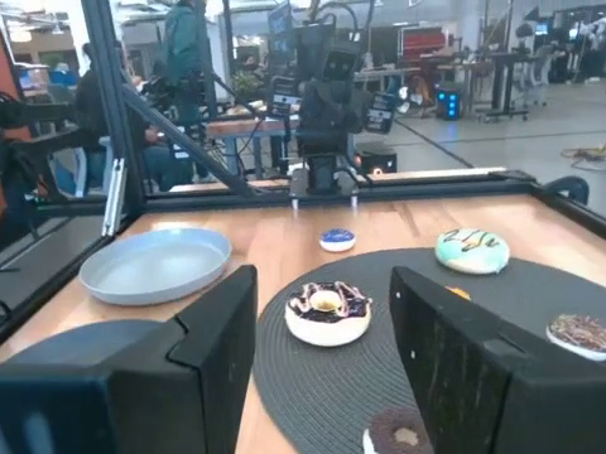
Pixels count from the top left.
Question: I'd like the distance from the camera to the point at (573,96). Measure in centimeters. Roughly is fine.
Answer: 407 cm

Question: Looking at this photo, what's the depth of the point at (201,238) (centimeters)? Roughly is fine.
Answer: 60 cm

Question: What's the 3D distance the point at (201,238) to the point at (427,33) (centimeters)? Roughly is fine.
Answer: 408 cm

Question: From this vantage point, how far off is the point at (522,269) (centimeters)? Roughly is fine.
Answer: 49 cm

